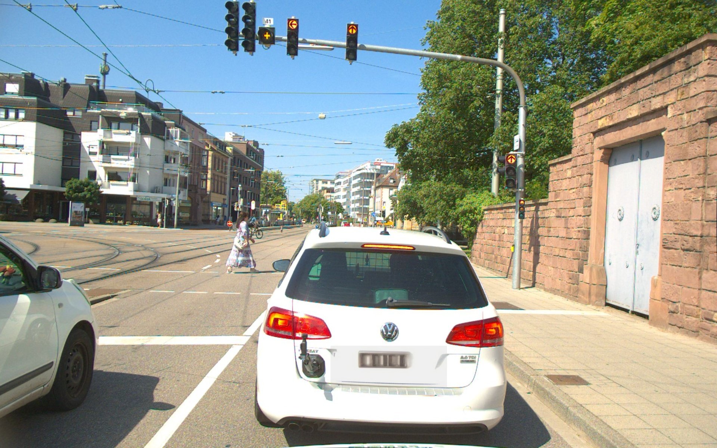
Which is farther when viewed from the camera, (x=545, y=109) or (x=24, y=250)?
(x=545, y=109)

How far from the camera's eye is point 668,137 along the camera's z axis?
9142 mm

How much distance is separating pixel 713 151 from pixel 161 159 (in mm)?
72858

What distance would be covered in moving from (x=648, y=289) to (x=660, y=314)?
1025 mm

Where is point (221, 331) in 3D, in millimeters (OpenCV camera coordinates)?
(-1880, 1392, 7919)

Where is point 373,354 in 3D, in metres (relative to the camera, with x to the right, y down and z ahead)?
(0.05, 0.75, 3.55)

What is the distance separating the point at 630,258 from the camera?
422 inches

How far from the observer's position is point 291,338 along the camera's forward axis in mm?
3720

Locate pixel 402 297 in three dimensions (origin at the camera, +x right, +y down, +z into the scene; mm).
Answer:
(231, 452, 3697)

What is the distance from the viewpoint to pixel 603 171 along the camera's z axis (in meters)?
11.6

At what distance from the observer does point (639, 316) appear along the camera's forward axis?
10037 mm

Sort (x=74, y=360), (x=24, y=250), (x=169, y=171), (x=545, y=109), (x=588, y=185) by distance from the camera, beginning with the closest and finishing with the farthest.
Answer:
(x=24, y=250) < (x=74, y=360) < (x=588, y=185) < (x=545, y=109) < (x=169, y=171)

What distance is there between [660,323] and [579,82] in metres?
15.8

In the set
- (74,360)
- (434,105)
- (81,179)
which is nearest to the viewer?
(74,360)

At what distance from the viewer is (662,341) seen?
7666mm

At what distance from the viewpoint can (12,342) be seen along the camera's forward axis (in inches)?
146

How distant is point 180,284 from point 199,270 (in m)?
3.91

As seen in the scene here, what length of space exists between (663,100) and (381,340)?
298 inches

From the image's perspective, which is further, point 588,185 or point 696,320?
point 588,185

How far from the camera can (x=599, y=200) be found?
458 inches

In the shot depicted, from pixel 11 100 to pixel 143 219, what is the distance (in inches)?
708

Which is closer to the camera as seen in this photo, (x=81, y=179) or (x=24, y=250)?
(x=24, y=250)

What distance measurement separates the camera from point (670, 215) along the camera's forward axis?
29.0 ft
